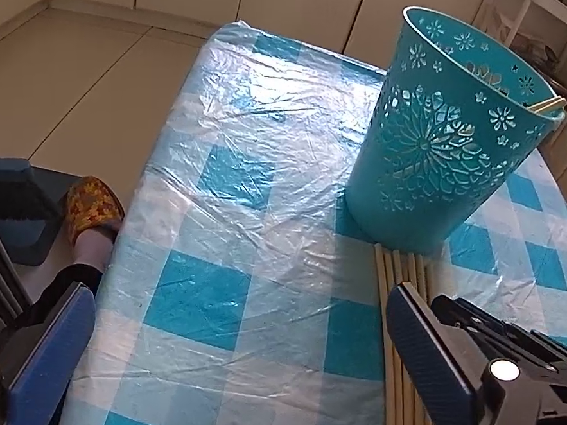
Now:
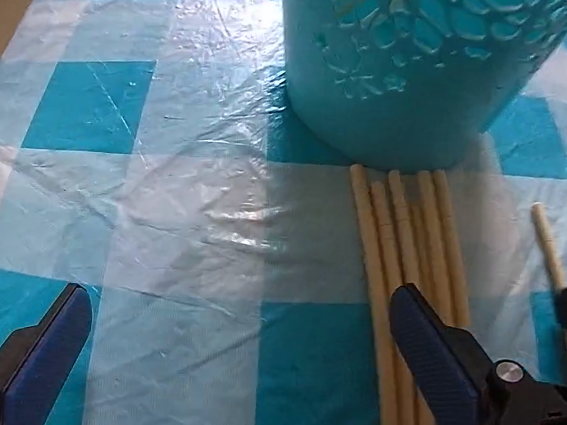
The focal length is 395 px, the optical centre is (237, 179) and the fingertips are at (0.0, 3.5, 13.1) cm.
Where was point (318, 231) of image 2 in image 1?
[358, 271]
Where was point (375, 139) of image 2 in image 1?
[390, 232]
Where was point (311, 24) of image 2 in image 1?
[376, 171]
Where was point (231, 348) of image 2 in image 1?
[316, 314]
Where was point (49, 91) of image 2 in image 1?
[210, 161]
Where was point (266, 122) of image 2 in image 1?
[335, 214]
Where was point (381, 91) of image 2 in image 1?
[402, 208]
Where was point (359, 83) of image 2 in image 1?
[392, 202]
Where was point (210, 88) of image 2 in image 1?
[306, 188]
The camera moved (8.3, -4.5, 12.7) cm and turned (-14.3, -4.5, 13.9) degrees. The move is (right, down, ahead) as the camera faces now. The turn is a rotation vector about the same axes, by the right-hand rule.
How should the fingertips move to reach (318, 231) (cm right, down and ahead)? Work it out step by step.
In image 1: (358, 271)
Lens distortion: small
Corrected for the turn = (358, 271) rotated by (14.3, 4.5, -13.9) degrees = (397, 137)
Shift in y = 137 - 231 = -94 px
Pixels from centre = 137 - 179 = -42 px
Depth = (focal length * move down - pixels from centre * move ahead) / shift = (395 * (-4.5) - (-42) * 12.7) / (-94) = (-1777.5 - (-533.4)) / (-94) = -1244.1 / (-94) = 13.2 cm
Right of the camera = (x - centre x) * depth / focal length = (318 - 237) * 13.2 / 395 = 2.7 cm
Down from the camera = (y - centre y) * depth / focal length = (231 - 179) * 13.2 / 395 = 1.7 cm
Offset = (right, down, depth) - fingertips = (2.7, 1.7, 13.2) - (0.0, 3.5, 13.1) = (2.7, -1.8, 0.1) cm
Between the fingers? maybe
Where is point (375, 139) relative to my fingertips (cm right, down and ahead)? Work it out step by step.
In image 1: (390, 232)
Lens distortion: too large to triangulate
Estimated depth ≈ 13.8 cm
Right of the camera ≈ 5.0 cm
Down from the camera ≈ -1.4 cm
Offset = (right, down, depth) - fingertips = (5.0, -1.4, 13.8) - (0.0, 3.5, 13.1) = (5.0, -4.9, 0.7) cm
Between the fingers? no
